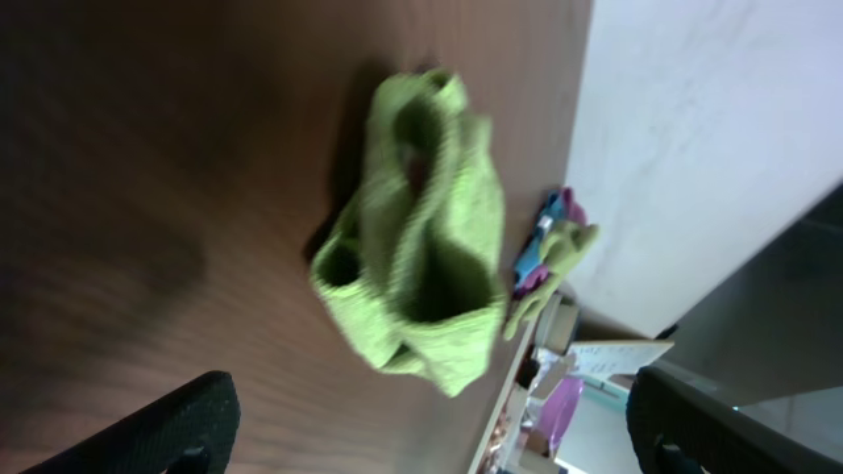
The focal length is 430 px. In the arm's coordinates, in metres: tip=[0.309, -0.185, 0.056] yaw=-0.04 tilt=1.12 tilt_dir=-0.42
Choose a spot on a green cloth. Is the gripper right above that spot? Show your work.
Green cloth: at (405, 282)
Going straight down, the gripper lands at: (201, 274)
Offset right in the image: about 0.031 m
Offset up in the image: about -0.011 m
Image right, in the arm's axes = (cos(yaw), sin(yaw)) = (cos(-0.04), sin(-0.04)) = (0.999, -0.040)
Image up, in the arm's axes = (-sin(yaw), cos(yaw)) = (0.040, 0.999)
Move = offset right * image right + offset up * image up = 0.031 * (0.999, -0.040) + (-0.011) * (0.040, 0.999) = (0.031, -0.012) m
Target = tip + move = (0.309, -0.185) + (0.031, -0.012) = (0.340, -0.197) m
Length of the move = sqrt(0.031^2 + (-0.012)^2) = 0.033 m
Lined up (within 0.02 m)? 0.033 >= 0.02, so no
